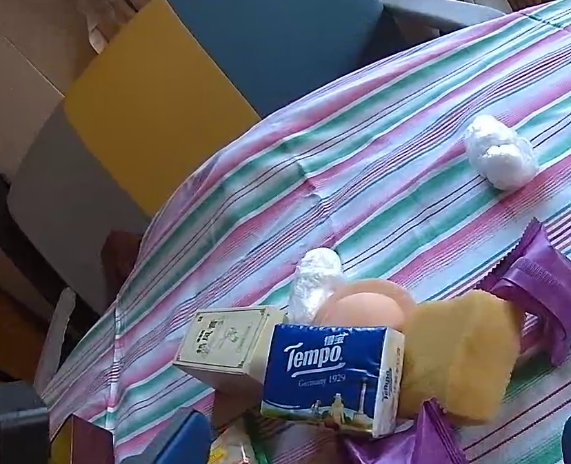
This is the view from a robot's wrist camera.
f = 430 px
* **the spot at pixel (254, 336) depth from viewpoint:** 274 mm
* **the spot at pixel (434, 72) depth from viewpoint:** 442 mm
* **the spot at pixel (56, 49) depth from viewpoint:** 1091 mm
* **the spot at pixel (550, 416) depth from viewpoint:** 157 mm
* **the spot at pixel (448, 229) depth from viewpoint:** 288 mm
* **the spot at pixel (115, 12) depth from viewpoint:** 1009 mm
